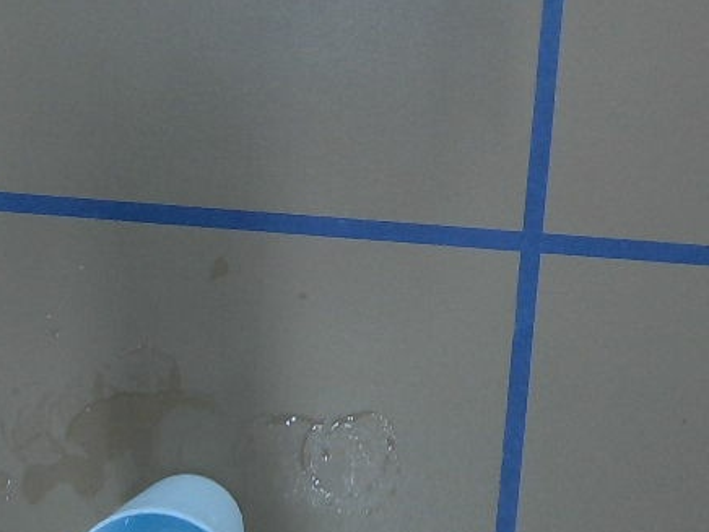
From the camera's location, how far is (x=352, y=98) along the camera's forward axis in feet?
1.244

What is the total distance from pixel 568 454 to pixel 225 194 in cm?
21.8

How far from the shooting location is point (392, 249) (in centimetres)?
38.2

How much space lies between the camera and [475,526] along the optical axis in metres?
0.389

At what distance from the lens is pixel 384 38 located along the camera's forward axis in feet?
1.243

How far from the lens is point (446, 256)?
15.11 inches

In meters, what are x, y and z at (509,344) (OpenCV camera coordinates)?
(0.078, 0.039, 0.387)

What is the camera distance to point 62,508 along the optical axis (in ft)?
1.246

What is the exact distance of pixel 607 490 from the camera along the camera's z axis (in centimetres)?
39.1

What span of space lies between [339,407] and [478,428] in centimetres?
7.2

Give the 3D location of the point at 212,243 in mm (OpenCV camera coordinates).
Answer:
(-73, -12, 378)

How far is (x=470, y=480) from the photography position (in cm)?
38.8

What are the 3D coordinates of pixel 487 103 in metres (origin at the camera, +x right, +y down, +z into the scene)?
(0.066, -0.081, 0.382)

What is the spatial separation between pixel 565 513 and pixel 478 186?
0.563ft

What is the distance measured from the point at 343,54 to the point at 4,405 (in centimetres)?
25.1

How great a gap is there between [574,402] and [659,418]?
1.69 inches

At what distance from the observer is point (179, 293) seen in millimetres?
378

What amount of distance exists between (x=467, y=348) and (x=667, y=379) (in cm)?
10.1
